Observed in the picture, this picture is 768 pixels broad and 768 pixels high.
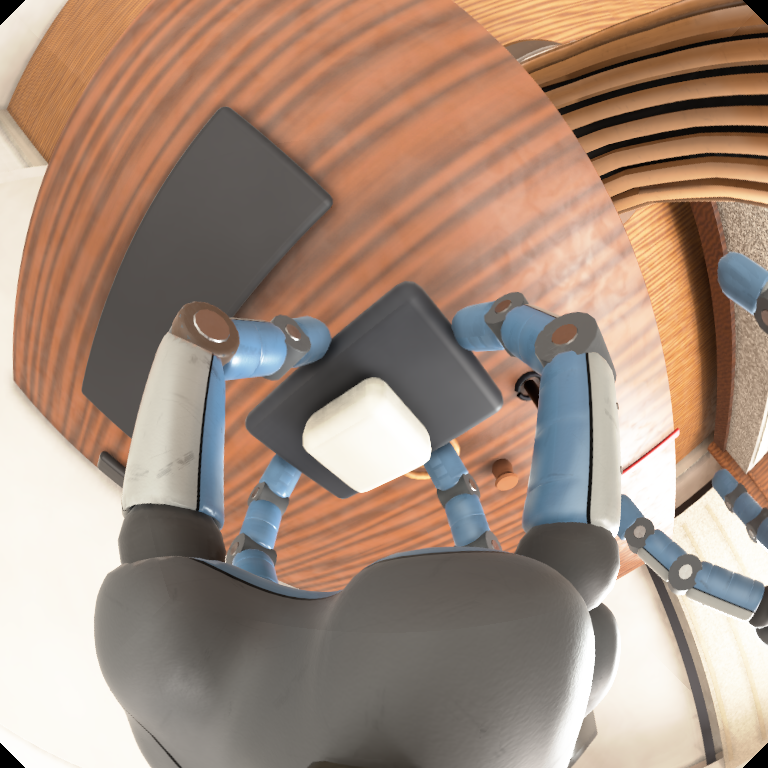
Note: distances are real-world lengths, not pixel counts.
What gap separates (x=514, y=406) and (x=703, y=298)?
1.651m

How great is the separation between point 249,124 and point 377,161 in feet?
0.417

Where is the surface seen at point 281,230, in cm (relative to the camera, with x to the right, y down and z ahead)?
(-9.4, -14.0, 25.6)

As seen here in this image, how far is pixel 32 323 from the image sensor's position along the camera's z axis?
0.297 meters

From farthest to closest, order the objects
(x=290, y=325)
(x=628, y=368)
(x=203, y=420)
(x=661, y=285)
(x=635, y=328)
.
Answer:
(x=661, y=285) > (x=628, y=368) > (x=635, y=328) > (x=290, y=325) > (x=203, y=420)

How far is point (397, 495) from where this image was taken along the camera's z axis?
476 millimetres

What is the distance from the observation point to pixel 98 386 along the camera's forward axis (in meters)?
0.345

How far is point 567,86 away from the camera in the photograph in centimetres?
33.8

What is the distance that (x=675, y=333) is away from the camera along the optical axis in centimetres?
109.9

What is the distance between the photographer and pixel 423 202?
26.0 cm

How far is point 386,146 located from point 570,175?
0.187m

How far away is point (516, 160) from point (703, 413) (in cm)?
243.0

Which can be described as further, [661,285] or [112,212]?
[661,285]

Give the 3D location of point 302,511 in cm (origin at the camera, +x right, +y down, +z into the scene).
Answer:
(-14.0, 22.0, 50.4)

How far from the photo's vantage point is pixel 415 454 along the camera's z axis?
0.477ft

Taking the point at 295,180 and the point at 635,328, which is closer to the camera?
the point at 295,180

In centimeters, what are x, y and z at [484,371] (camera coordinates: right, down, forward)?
(5.2, -0.6, 15.7)

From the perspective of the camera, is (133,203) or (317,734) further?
(133,203)

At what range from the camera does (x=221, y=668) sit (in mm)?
28

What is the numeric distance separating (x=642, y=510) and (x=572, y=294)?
67.2 cm

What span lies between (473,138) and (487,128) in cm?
1.9

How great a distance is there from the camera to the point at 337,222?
10.62 inches

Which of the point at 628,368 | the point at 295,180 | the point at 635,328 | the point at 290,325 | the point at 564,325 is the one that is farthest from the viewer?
the point at 628,368
